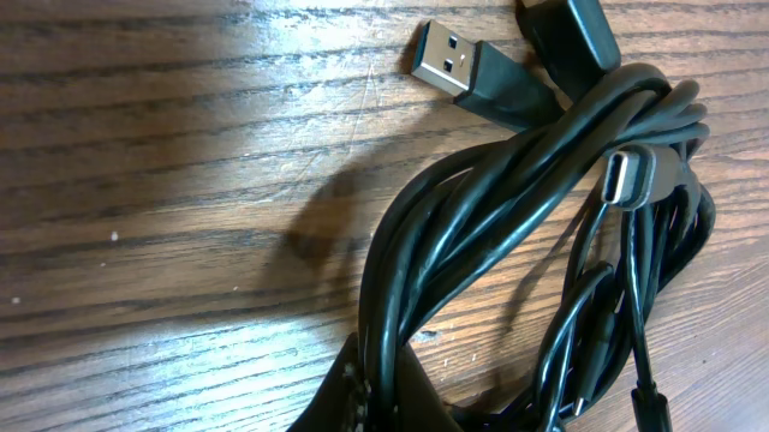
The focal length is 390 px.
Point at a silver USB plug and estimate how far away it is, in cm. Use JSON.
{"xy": [445, 49], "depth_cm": 8.8}
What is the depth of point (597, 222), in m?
0.135
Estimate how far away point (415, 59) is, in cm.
8.8
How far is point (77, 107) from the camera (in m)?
0.065
